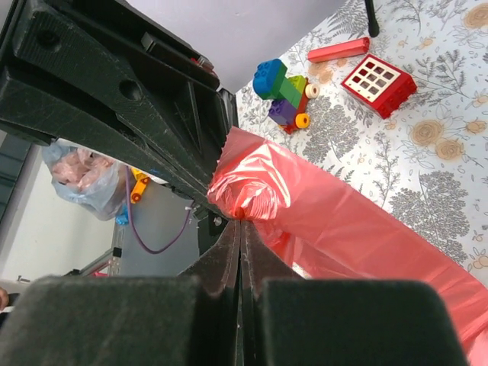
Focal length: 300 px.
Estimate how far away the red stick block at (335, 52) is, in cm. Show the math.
True size ≈ 12.0 cm
Edges: (308, 59), (369, 44)
Size in pixels = √((369 − 308)² + (59 − 44)²) = 63 px
Distance from the camera = focal length × true size ÷ size in pixels = 300 × 12.0 ÷ 63 = 57.1 cm
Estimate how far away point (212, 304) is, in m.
0.043
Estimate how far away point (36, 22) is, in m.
0.107
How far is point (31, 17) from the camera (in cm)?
10.6
